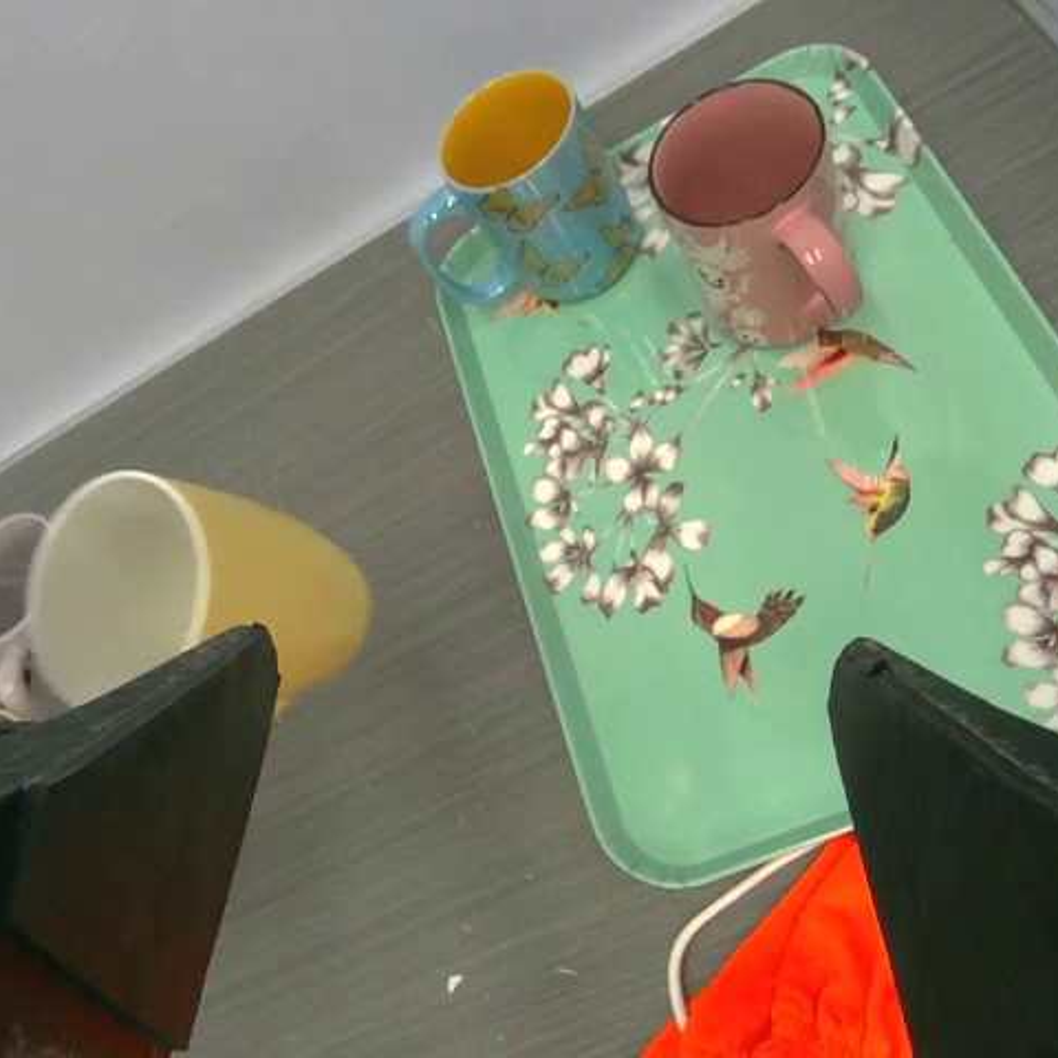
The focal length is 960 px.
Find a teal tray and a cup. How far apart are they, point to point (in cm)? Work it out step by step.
Teal tray: at (664, 446), depth ≈ 55.4 cm
Cup: at (743, 175), depth ≈ 47.8 cm
Offset across the image ≈ 13.3 cm
Depth offset = 55.4 − 47.8 = 7.6 cm
Straight-line distance = √(offset across the image² + depth offset²) = √(13.3² + 7.6²) = 15.3 cm
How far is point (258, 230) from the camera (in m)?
0.71
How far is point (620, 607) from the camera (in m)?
0.53
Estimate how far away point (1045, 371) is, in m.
0.48
